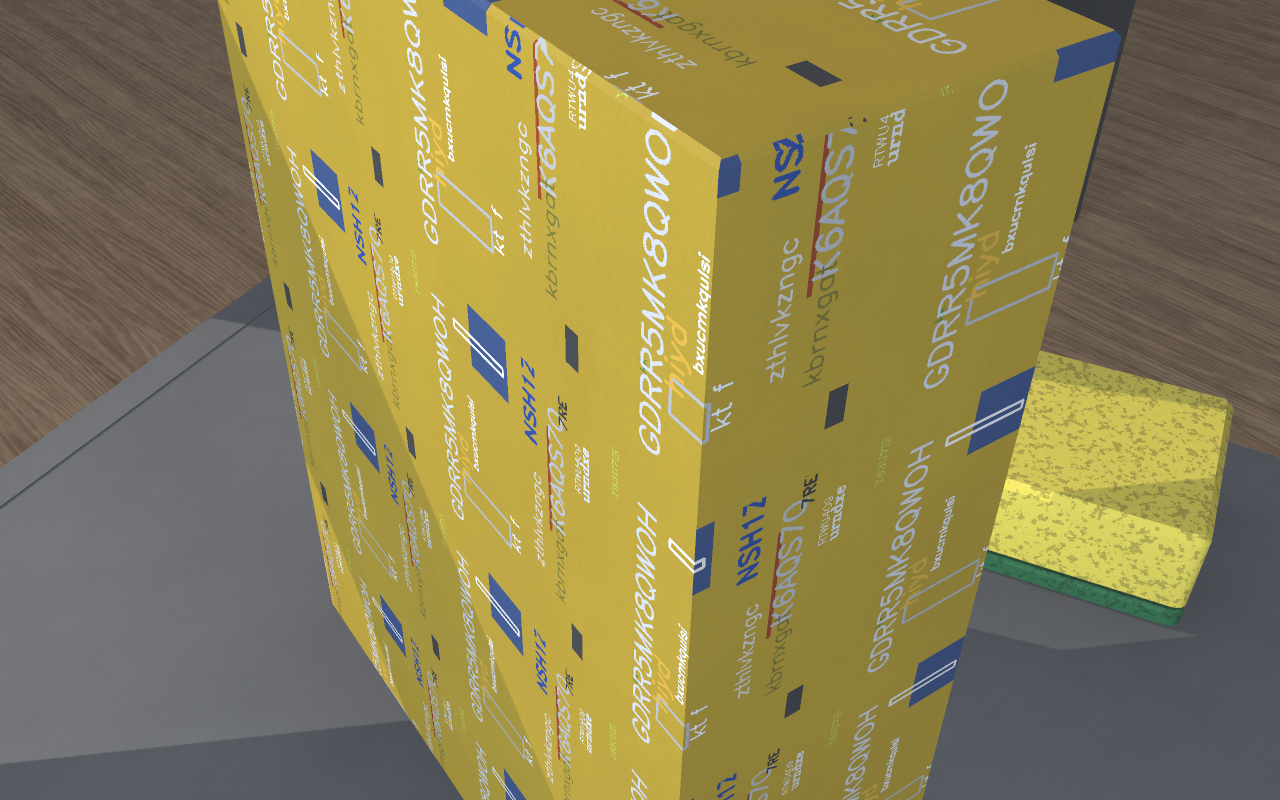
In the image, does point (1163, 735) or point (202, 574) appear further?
point (202, 574)

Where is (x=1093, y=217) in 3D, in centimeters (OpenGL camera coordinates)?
(101.3, 40.8, -291.9)

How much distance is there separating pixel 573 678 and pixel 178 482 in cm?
21.2

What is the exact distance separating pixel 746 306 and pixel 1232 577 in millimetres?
273

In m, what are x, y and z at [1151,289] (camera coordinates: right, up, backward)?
(1.056, 0.228, -2.697)

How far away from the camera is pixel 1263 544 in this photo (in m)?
0.37

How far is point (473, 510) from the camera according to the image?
22.0 centimetres

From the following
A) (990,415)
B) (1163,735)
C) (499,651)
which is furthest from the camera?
(1163,735)

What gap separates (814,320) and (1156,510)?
0.22m

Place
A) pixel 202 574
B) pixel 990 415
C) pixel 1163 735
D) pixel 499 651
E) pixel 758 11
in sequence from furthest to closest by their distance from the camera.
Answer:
pixel 202 574, pixel 1163 735, pixel 499 651, pixel 990 415, pixel 758 11

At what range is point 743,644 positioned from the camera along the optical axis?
175mm

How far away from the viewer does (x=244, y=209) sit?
9.451 feet

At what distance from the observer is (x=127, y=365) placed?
2436 millimetres

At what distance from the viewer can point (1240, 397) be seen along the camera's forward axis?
2.42 metres

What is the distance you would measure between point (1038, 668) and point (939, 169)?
0.22m

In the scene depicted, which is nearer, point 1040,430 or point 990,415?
point 990,415

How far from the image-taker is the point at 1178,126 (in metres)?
3.27

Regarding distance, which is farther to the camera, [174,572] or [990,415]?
[174,572]

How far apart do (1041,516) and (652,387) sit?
21.6 cm

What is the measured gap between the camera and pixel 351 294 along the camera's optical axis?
0.23 meters

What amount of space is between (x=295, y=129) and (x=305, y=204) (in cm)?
1.6

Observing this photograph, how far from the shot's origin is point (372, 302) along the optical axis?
0.743ft

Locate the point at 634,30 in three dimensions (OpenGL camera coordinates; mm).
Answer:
(-1, 42, -147)
